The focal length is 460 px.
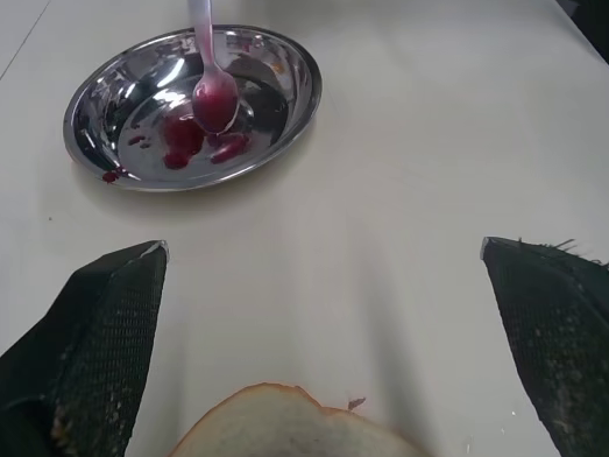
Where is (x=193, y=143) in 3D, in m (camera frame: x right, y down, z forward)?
(-0.061, -0.046, 0.248)

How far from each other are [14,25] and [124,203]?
0.263m

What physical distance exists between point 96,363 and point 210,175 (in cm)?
15.1

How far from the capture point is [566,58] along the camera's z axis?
0.271 m

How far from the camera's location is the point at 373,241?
0.669 ft

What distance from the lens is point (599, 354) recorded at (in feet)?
0.221

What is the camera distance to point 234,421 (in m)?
0.149

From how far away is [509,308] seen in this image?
90 mm

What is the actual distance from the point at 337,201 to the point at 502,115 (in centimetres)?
10.4

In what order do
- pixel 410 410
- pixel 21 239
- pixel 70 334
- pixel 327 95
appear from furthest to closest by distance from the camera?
1. pixel 327 95
2. pixel 21 239
3. pixel 410 410
4. pixel 70 334

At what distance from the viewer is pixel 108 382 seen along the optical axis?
69 millimetres

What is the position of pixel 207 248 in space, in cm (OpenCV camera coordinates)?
(-4.4, 0.9, 20.9)

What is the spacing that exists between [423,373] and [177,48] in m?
0.230

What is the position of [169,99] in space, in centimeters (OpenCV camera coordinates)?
(-8.1, -7.7, 27.1)

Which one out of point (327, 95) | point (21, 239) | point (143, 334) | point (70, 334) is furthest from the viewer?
point (327, 95)

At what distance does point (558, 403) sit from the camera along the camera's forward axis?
77 mm

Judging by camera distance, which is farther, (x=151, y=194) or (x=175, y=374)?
(x=151, y=194)

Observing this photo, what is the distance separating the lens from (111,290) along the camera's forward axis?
71 millimetres

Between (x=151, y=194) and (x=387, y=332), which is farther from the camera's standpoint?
(x=151, y=194)

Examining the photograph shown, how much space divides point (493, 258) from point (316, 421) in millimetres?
79

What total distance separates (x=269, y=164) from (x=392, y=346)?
0.112m

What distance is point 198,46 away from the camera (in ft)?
0.819
